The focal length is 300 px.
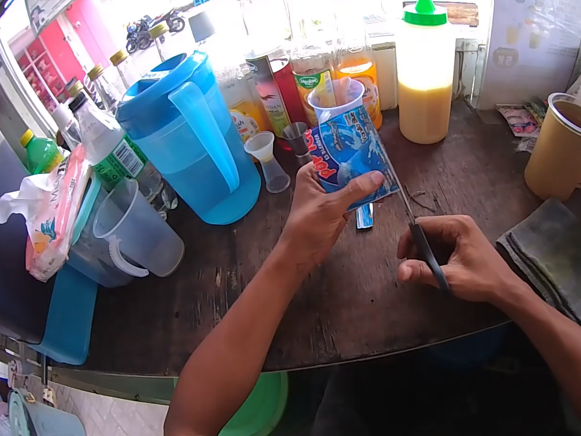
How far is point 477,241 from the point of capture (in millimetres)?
238

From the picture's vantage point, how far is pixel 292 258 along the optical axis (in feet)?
0.954

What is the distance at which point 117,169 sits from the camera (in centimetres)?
39.0

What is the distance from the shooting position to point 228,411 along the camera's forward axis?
0.882 feet

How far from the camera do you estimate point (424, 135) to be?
0.396 metres

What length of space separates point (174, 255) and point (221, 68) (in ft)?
0.951

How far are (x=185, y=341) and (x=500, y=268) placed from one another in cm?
38.8

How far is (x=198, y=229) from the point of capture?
1.524ft

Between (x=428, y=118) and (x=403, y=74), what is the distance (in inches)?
2.92

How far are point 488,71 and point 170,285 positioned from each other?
1.998ft

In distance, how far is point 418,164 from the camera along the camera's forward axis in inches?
15.73

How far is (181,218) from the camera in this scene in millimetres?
493

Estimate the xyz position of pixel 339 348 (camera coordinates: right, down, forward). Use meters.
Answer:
(0.048, 0.139, 0.290)

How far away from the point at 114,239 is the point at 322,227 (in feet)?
0.884

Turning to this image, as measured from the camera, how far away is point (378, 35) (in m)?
0.343

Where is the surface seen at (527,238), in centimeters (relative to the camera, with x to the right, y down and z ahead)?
(28.3, 2.1, 27.3)

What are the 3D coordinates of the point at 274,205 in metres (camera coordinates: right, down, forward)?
(-0.025, -0.018, 0.441)

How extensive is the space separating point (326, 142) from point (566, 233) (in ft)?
1.050
